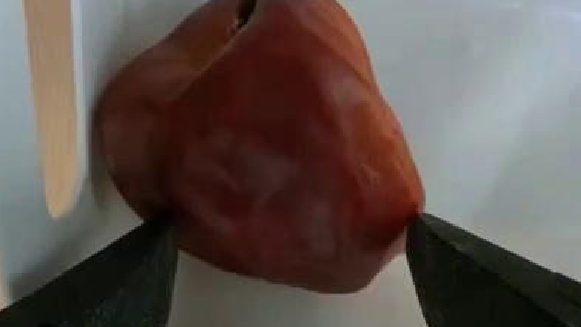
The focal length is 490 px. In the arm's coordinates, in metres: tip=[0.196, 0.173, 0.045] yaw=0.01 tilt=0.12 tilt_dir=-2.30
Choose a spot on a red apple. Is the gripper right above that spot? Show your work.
Red apple: at (268, 138)
Where the gripper would land: (304, 237)
Gap right in the image ≈ -0.009 m
Gap up in the image ≈ 0.022 m
Image right, in the arm's axes = (cos(yaw), sin(yaw)) = (cos(0.01), sin(0.01)) = (1.000, 0.010)
Image up, in the arm's axes = (-sin(yaw), cos(yaw)) = (-0.010, 1.000)
Move = gap right × image right + gap up × image up = -0.009 × (1.000, 0.010) + 0.022 × (-0.010, 1.000) = (-0.009, 0.022) m
Target = tip + move = (0.196, 0.173) + (-0.009, 0.022) = (0.187, 0.195) m
Distance to move = √((-0.009)² + 0.022²) = 0.024 m
Lined up (within 0.02 m)? 0.024 ≥ 0.02, so no
